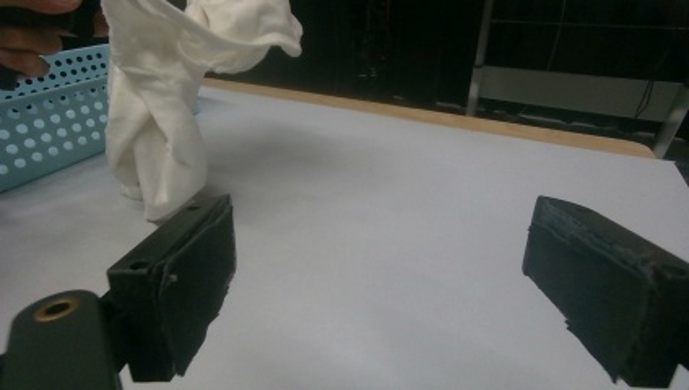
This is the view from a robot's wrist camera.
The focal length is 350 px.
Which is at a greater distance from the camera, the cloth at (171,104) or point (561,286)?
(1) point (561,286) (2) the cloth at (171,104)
(2) the cloth at (171,104)
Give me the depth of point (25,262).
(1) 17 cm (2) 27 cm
(2) 27 cm
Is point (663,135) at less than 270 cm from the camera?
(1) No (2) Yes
(2) Yes
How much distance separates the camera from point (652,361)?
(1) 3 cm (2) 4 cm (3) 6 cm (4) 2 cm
(3) 6 cm
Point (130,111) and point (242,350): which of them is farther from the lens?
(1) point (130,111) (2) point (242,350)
(1) point (130,111)
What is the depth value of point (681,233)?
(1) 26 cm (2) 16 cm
(1) 26 cm
